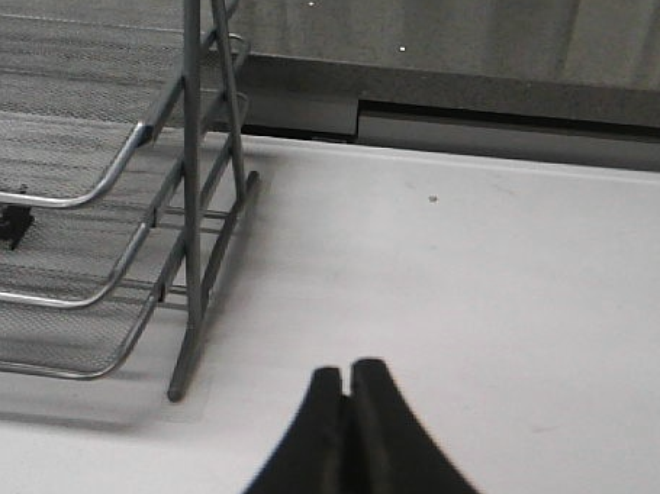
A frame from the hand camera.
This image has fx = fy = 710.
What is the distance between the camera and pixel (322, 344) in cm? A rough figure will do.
About 53 cm
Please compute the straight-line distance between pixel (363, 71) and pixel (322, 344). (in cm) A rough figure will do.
About 30 cm
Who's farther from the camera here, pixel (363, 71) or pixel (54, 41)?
Pixel (363, 71)
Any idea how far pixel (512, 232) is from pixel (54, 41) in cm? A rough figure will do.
About 41 cm
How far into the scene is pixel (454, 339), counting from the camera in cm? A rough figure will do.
About 54 cm
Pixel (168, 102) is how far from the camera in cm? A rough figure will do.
About 41 cm
